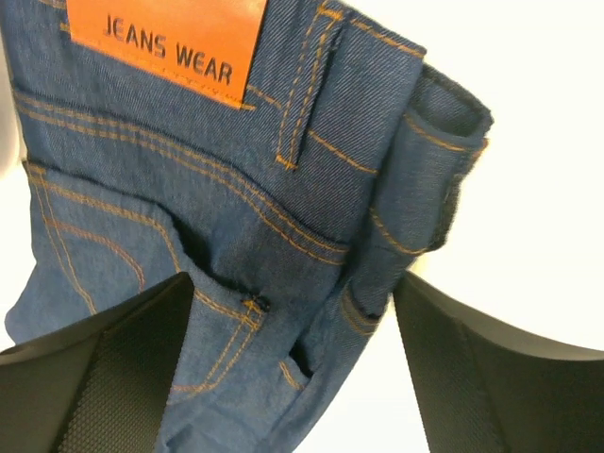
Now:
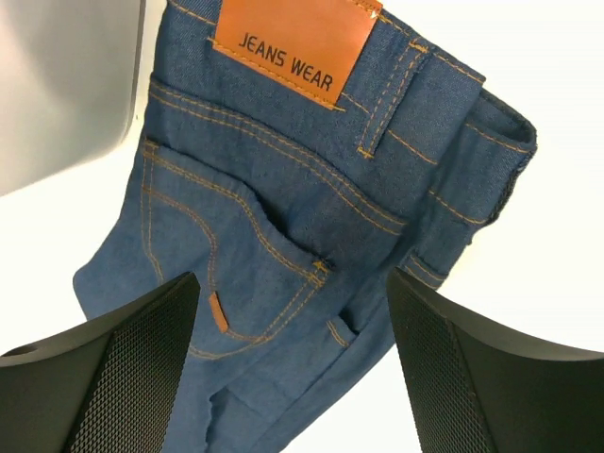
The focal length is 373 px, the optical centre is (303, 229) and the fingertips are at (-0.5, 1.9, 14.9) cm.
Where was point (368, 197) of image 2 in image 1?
[296, 220]
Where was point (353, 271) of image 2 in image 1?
[294, 308]
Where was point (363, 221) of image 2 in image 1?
[294, 250]
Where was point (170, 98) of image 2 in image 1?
[40, 110]
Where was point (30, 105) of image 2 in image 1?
out of view
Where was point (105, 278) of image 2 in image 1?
[34, 320]
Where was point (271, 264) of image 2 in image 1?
[194, 306]
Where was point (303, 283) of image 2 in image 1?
[236, 326]
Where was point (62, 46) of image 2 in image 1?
out of view
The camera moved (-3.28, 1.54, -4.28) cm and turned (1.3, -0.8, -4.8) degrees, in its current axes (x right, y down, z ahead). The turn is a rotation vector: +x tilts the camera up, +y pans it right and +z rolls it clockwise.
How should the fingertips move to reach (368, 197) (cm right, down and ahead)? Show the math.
Same point in image 1: (296, 220)
Lens distortion: small
Without the rotation = (296, 220) rotated by (-1.3, 0.8, 4.8) degrees = (302, 228)
Shift in x = 302 − 368 = -66 px
Pixels from centre = 302 − 303 = -1 px
Depth = (focal length × move right − pixels from centre × move ahead) / shift = (373 × (-3.28) − (-1) × (-4.28)) / (-66) = (-1223.44 − 4.28) / (-66) = -1227.72 / (-66) = 18.6 cm
Right of the camera = (x − centre x) × depth / focal length = (368 − 303) × 18.6 / 373 = 3.2 cm
Down from the camera = (y − centre y) × depth / focal length = (197 − 229) × 18.6 / 373 = -1.6 cm
From the fingertips = (right, down, depth) − fingertips = (3.2, -1.6, 18.6) − (-0.5, 1.9, 14.9) = (3.7, -3.5, 3.7) cm
Between the fingers? no
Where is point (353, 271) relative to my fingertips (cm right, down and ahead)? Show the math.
Same point in image 1: (294, 308)
Lens distortion: small
Without the rotation = (294, 308) rotated by (-1.3, 0.8, 4.8) degrees = (292, 316)
Shift in x = 292 − 353 = -61 px
Pixels from centre = 292 − 303 = -11 px
Depth = (focal length × move right − pixels from centre × move ahead) / shift = (373 × (-3.28) − (-11) × (-4.28)) / (-61) = (-1223.44 − 47.08) / (-61) = -1270.52 / (-61) = 20.8 cm
Right of the camera = (x − centre x) × depth / focal length = (353 − 303) × 20.8 / 373 = 2.8 cm
Down from the camera = (y − centre y) × depth / focal length = (271 − 229) × 20.8 / 373 = 2.3 cm
From the fingertips = (right, down, depth) − fingertips = (2.8, 2.3, 20.8) − (-0.5, 1.9, 14.9) = (3.3, 0.4, 5.9) cm
Between the fingers? no
